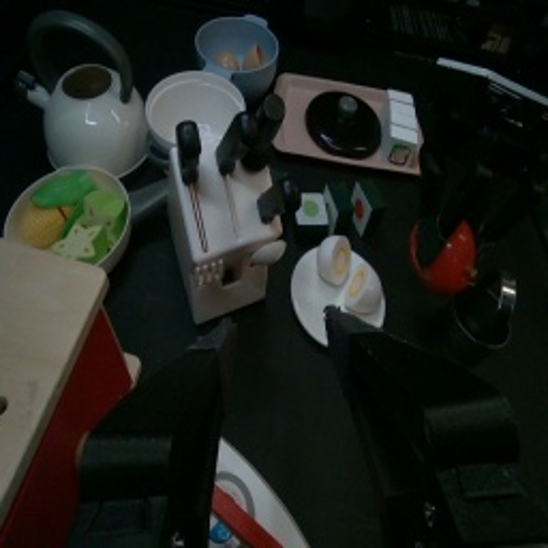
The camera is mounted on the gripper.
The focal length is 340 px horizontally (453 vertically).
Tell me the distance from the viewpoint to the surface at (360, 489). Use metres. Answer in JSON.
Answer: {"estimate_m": 0.31}
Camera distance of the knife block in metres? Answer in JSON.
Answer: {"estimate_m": 0.28}
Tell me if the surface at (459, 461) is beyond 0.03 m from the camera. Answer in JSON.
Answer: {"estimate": true}
